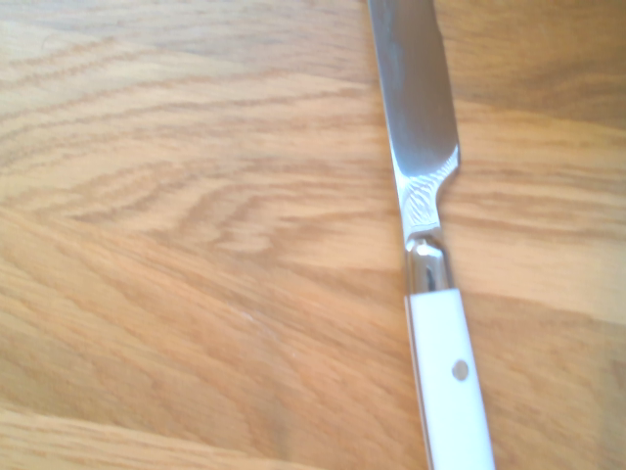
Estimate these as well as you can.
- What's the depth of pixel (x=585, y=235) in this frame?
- Approx. 16.2 centimeters
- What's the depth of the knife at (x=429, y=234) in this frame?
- Approx. 16.1 centimeters
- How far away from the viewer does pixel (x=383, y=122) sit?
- Approx. 16.5 centimeters
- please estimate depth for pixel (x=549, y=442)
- Approx. 16.0 centimeters
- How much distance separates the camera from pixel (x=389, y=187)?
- Approx. 16.4 centimeters
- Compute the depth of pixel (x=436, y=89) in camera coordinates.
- Approx. 16.3 centimeters
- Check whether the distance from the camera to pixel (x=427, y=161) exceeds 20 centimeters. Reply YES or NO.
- NO
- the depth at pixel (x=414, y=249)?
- Approx. 16.1 centimeters
